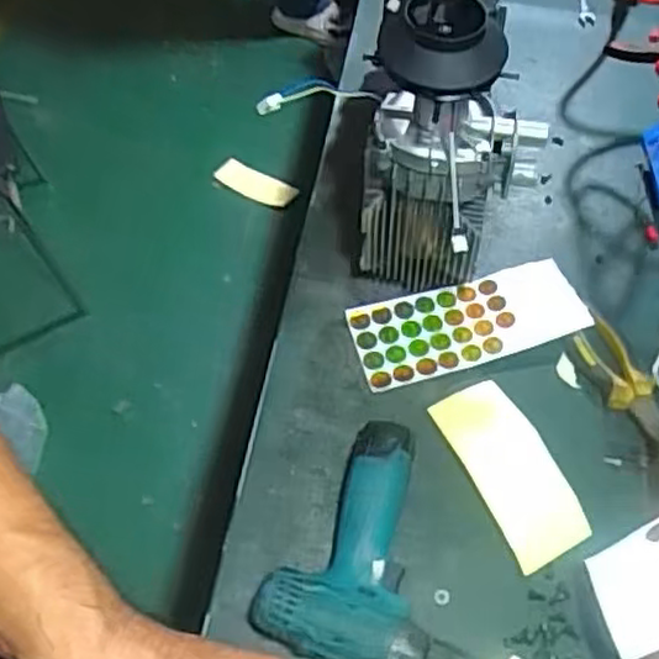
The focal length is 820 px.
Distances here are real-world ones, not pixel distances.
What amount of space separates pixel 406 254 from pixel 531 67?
0.400 m

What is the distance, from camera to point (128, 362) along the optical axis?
5.511 feet

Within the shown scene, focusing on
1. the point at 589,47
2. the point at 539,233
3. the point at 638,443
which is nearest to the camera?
the point at 638,443

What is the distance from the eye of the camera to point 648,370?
2.716 feet

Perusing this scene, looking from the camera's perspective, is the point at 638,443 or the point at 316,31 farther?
the point at 316,31

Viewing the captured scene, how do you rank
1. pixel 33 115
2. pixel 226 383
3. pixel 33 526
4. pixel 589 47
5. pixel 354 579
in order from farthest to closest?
pixel 33 115
pixel 226 383
pixel 589 47
pixel 354 579
pixel 33 526

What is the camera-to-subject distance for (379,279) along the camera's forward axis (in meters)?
0.894

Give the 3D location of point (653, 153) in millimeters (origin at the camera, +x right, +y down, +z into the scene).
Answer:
(408, -221, 981)

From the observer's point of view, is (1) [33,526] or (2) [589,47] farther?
(2) [589,47]

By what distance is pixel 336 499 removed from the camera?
2.561 feet

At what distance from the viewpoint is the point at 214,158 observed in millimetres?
1882

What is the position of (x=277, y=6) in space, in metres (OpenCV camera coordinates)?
(-0.136, -0.836, 2.094)

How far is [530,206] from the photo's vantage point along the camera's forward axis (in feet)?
3.173

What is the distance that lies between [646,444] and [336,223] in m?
0.408

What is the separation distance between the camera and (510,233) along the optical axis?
37.70 inches

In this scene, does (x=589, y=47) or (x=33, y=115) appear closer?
(x=589, y=47)

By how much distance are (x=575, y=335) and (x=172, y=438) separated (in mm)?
943

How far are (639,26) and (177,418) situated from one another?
42.20 inches

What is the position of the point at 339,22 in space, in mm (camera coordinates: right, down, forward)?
(26, -797, 2085)

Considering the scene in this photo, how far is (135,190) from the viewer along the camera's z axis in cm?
188.6

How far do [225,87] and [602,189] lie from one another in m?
1.167

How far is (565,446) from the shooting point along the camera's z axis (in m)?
0.811

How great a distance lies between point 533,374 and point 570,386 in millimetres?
40
